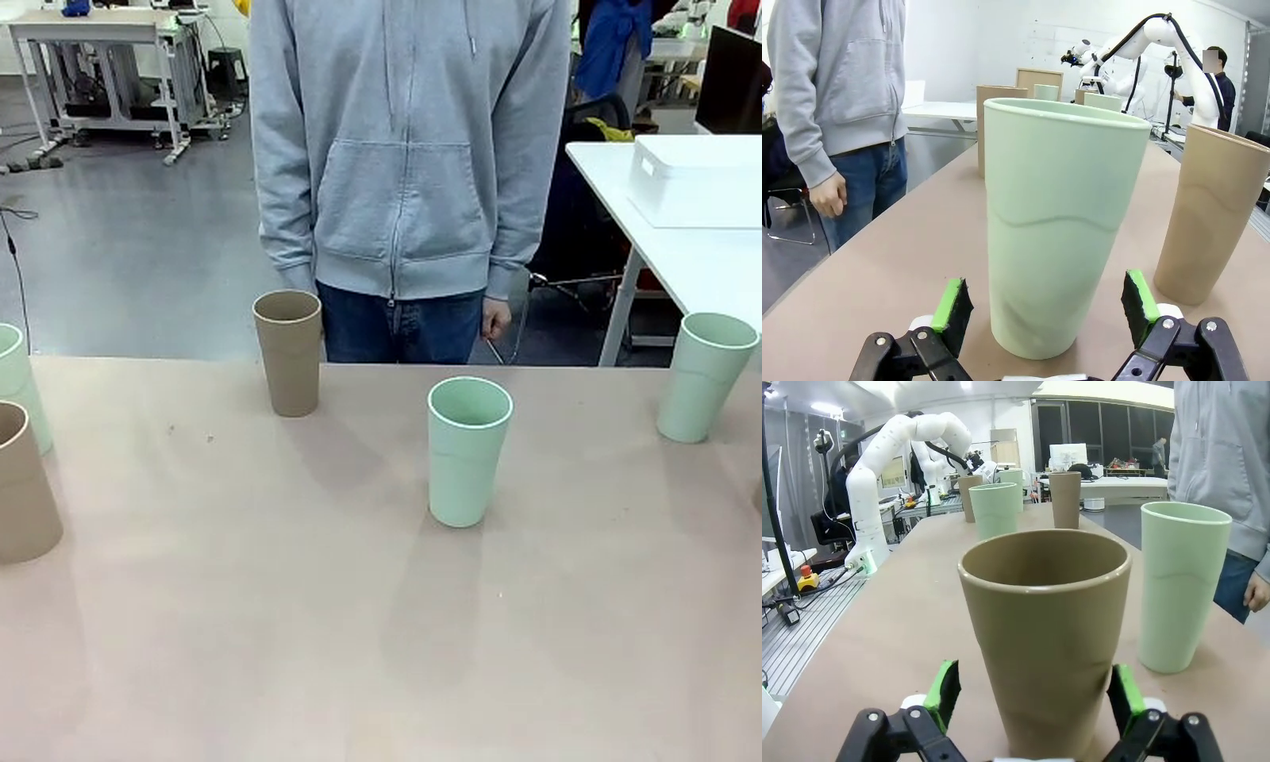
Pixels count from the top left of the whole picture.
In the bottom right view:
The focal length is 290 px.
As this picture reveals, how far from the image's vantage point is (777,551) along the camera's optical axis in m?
0.844

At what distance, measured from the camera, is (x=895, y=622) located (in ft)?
1.298

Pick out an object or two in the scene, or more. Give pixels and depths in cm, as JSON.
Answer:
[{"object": "empty tan cup", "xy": [1044, 627], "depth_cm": 11.3}]

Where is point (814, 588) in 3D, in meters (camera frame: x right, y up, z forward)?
(-0.753, -0.021, 0.880)

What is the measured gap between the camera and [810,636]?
0.623 m

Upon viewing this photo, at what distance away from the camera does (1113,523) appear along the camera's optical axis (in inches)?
158.95

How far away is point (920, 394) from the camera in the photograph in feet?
14.404

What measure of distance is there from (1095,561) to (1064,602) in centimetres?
7.3

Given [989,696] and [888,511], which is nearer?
[989,696]

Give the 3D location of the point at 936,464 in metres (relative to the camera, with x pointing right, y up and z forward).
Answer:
(-0.747, 1.105, 2.434)

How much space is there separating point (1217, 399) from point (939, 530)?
90.4 cm

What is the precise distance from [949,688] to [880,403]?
621.7 cm

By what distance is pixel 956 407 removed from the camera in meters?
5.180

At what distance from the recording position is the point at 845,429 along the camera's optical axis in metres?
4.823

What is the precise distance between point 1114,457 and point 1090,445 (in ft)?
2.111

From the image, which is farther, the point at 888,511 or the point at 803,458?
the point at 803,458

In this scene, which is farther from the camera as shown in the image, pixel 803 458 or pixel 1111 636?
pixel 803 458

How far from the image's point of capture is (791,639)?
23.96 inches
